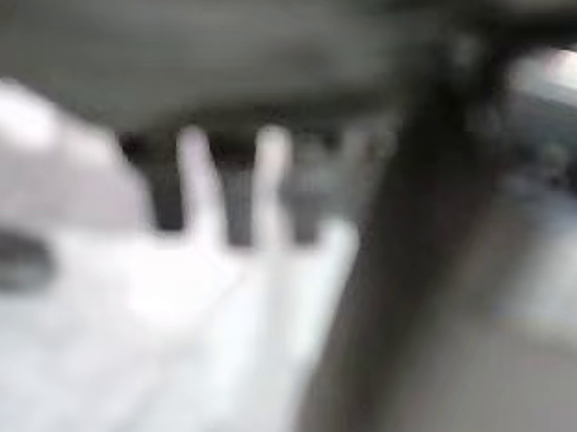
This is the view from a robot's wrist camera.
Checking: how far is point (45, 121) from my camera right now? I'd say 56.5cm.
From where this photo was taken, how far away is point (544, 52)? Looks like 5.4cm.
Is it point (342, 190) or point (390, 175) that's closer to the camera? Point (390, 175) is closest.
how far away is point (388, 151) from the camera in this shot About 7.0cm.
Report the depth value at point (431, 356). The depth is 5.7cm.
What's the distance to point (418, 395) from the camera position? Depth: 5.9cm.
